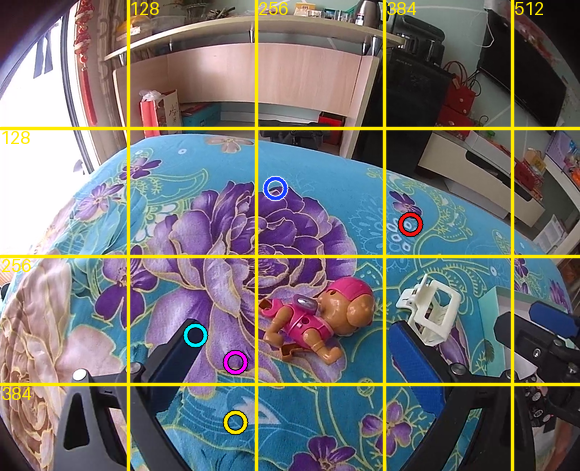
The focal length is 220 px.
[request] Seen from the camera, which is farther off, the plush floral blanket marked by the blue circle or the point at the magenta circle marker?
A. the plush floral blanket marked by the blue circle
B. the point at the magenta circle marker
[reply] A. the plush floral blanket marked by the blue circle
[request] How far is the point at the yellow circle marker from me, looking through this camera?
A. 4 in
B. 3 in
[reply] A. 4 in
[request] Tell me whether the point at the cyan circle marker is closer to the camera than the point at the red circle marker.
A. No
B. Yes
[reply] B. Yes
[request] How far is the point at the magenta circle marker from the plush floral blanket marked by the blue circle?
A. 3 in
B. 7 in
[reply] B. 7 in
